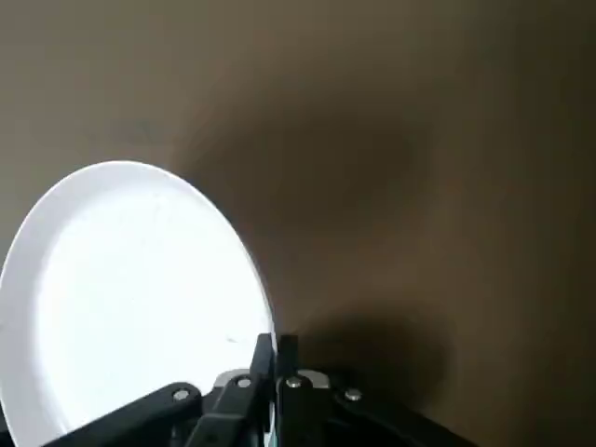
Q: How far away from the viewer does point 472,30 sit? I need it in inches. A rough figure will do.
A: 14 in
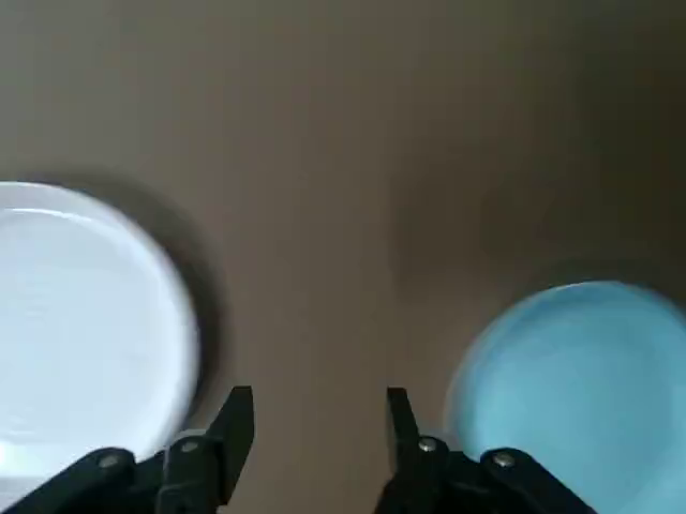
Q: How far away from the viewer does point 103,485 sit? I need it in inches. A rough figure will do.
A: 4 in
